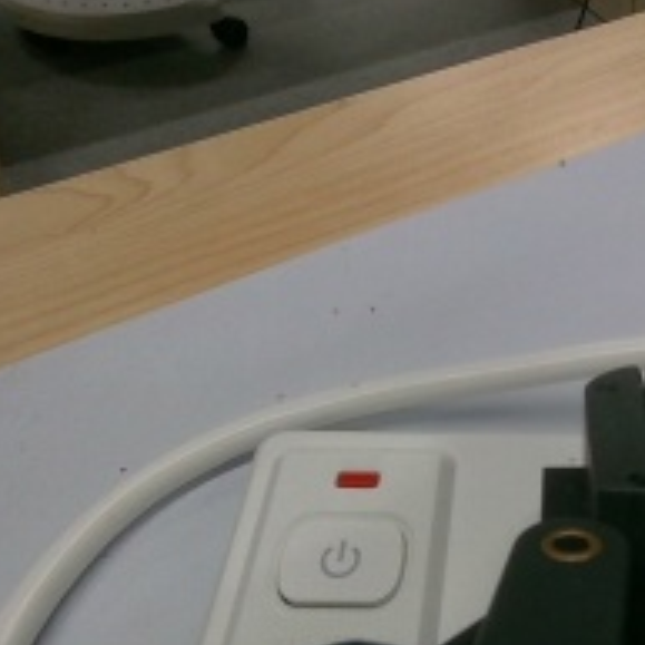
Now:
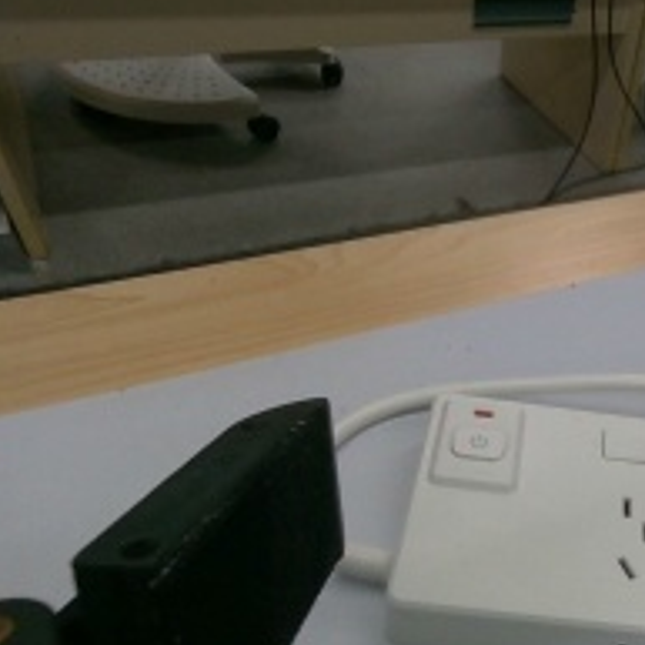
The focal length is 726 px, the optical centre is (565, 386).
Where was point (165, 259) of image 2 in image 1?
hidden
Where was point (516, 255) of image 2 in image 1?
[473, 128]
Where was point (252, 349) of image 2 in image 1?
[21, 346]
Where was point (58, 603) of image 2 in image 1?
out of view
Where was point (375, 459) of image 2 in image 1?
[177, 573]
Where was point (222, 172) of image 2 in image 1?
[191, 90]
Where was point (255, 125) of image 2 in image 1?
[220, 30]
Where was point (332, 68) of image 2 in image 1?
out of view
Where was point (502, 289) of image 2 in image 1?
[452, 185]
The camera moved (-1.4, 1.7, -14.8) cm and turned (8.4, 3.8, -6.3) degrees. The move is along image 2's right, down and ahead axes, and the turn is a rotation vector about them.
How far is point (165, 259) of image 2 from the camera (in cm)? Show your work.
In image 1: hidden, so can't triangulate
Estimated depth ≈ 131.3 cm
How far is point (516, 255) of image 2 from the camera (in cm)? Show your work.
In image 1: (473, 128)
Lens distortion: small
Corrected for the turn = (473, 128) rotated by (-8.4, -3.8, 6.3) degrees = (451, 230)
Disparity in x = 451 - 516 = -65 px
Pixels from centre = 451 - 565 = -114 px
Depth = (focal length × move right - pixels from centre × move ahead) / disparity = (726 × (-1.4) - (-114) × (-14.8)) / (-65) = (-1016.4 - 1687.2) / (-65) = -2703.6 / (-65) = 41.6 cm
